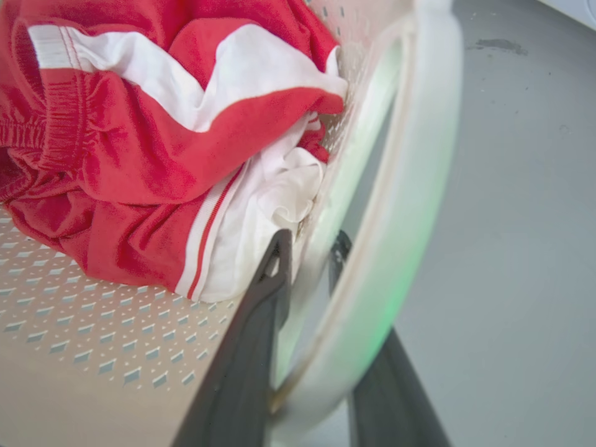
Ranking the point at 55,284 and the point at 513,364 by depth, the farther comes out as the point at 513,364.
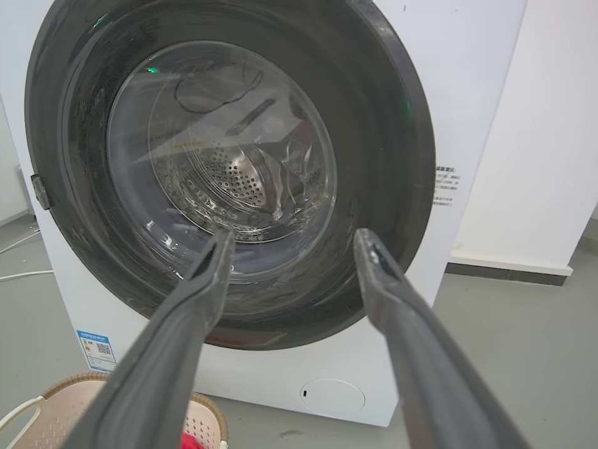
Ranking the point at 71,400 and the point at 293,175 by depth, the farther comes out as the point at 71,400.
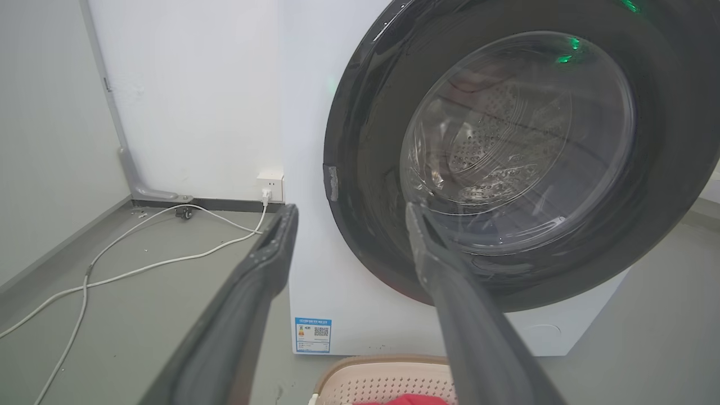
Ranking the point at 49,198 and the point at 166,131 by depth, the farther comes out as the point at 166,131.
